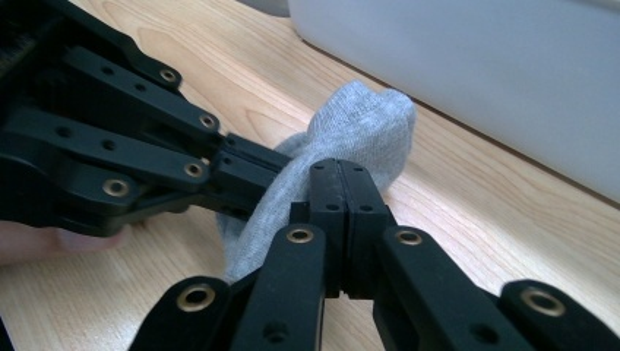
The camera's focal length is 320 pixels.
**distance from camera to the sock seen at 361,122, in inches? Roughly is fine.**
4 inches

**Estimate the extra distance from the camera to the spot at 484,195 compared with the spot at 397,321. In inches, please. Roughly is fine.**
3 inches

**does the spot at 236,236 exceed 3.5 inches in distance from the camera**
Yes

**From the camera, how far is the spot at 369,319, in inches? Roughly is fine.**
5 inches

**How far into the scene is the spot at 177,233, counting from the camera, in inches? Roughly is fine.**
6 inches

**Is the spot at 413,252 less than 5 inches away from where the picture was taken?**
Yes

**Range to the spot at 573,217, in inches? Roughly is fine.**
6 inches

